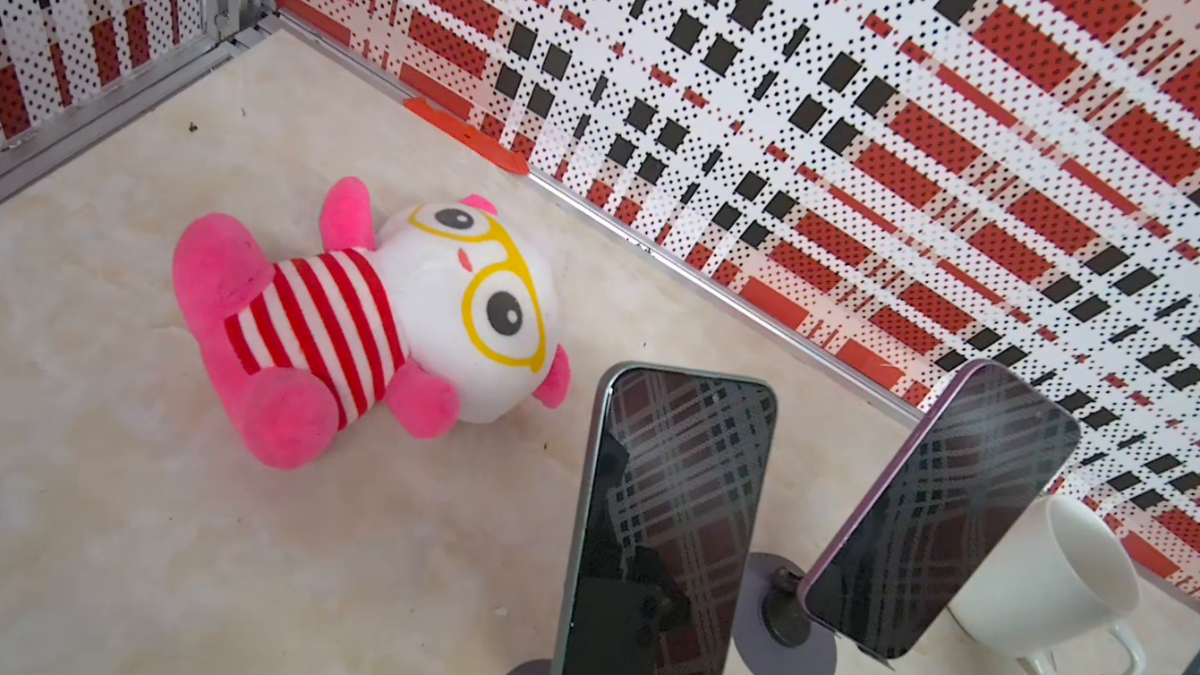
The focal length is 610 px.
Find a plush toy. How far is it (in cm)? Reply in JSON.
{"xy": [414, 321], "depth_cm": 30.0}
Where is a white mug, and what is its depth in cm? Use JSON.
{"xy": [1052, 586], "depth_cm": 39.1}
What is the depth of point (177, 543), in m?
0.271
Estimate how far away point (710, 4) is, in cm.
43.0
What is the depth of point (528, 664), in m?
0.307
